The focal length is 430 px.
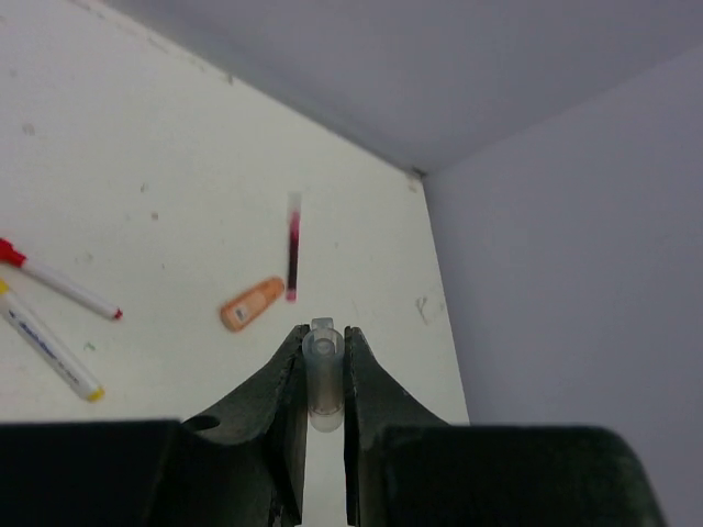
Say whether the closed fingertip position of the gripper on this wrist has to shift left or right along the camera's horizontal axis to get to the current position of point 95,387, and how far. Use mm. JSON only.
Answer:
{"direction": "left", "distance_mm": 175}

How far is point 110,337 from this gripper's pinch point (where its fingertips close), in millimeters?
250

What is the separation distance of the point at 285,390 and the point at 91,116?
1.227ft

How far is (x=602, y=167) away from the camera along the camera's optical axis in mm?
698

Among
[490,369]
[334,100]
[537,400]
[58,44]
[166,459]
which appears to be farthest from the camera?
[490,369]

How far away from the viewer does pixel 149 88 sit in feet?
1.362

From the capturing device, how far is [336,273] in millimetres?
555

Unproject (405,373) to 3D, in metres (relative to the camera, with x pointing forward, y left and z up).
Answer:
(0.608, -0.068, -0.152)

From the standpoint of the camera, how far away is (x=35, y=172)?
0.314 meters

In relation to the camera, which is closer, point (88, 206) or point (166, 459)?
point (166, 459)

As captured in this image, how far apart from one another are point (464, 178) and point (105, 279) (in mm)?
691

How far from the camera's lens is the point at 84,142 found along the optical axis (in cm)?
34.9

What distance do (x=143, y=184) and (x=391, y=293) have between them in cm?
37.4

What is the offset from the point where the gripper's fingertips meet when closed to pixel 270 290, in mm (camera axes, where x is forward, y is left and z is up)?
(295, 82, 0)

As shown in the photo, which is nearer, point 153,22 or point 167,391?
point 167,391

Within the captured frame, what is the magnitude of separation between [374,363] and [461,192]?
0.788m

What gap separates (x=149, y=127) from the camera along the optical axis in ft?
1.318

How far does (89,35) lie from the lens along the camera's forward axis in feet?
1.254

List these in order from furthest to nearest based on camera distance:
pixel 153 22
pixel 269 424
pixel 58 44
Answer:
pixel 153 22 > pixel 58 44 > pixel 269 424

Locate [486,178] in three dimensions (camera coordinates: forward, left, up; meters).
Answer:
(0.826, -0.247, 0.171)

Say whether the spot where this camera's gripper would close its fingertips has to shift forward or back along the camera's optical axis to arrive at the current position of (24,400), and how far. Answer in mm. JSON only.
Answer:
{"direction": "forward", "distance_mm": 123}

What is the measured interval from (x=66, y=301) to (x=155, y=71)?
252 millimetres

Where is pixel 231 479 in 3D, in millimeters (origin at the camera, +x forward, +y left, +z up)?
(46, 14, -23)

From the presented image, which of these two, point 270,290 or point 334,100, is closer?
point 270,290

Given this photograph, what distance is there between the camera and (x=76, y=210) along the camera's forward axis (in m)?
0.329

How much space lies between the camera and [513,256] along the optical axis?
0.768m

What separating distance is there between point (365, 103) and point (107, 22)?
35.0 cm
